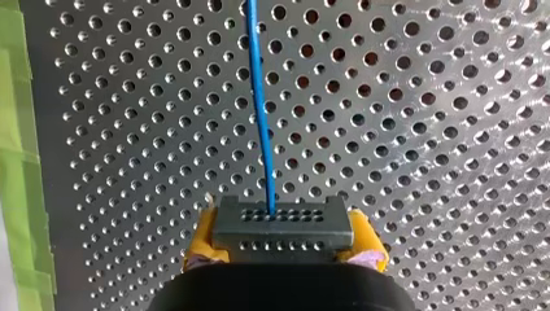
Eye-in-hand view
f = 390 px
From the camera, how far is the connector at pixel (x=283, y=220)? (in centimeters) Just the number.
11.9
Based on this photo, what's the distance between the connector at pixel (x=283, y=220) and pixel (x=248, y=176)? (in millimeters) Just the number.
176
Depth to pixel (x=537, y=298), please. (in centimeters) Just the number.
30.7
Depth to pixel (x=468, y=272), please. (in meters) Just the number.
0.305
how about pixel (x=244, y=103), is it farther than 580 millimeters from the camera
No
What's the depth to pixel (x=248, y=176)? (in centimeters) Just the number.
29.4
